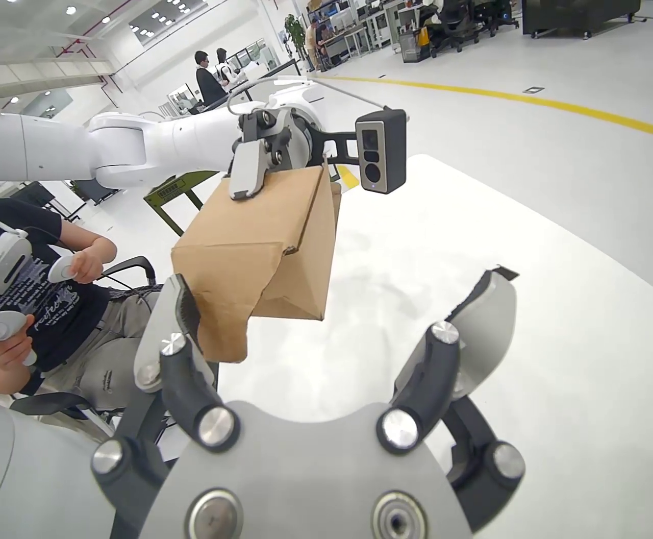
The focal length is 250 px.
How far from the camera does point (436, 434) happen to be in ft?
0.809

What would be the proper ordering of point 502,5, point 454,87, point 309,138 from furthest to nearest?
1. point 502,5
2. point 454,87
3. point 309,138

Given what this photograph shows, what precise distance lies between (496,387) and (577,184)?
1.312 meters

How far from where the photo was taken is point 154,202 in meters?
0.847

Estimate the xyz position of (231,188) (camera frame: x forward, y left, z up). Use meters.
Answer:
(0.161, 0.059, 0.046)

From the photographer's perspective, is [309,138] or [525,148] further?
[525,148]

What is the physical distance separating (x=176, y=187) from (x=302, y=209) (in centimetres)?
88.1

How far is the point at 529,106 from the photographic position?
4.789 ft

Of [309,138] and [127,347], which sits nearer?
[309,138]

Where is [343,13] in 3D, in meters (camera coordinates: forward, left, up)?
(3.495, -0.359, 3.750)

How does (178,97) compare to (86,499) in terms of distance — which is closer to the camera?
(86,499)

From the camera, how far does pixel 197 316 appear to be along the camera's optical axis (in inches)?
4.35

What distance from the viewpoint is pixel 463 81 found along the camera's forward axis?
2014 millimetres

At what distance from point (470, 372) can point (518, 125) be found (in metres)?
1.958

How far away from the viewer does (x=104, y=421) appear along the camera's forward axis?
0.672 m

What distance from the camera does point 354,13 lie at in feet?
11.390

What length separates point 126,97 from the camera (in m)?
4.436

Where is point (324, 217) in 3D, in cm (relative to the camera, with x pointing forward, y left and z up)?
(17.7, -0.3, 3.0)

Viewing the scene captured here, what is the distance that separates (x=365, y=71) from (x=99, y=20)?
16.341ft

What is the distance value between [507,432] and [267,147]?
1.125ft

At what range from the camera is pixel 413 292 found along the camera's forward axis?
14.57 inches

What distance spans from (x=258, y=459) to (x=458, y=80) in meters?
2.885

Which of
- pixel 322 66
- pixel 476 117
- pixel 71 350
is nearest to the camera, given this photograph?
pixel 71 350
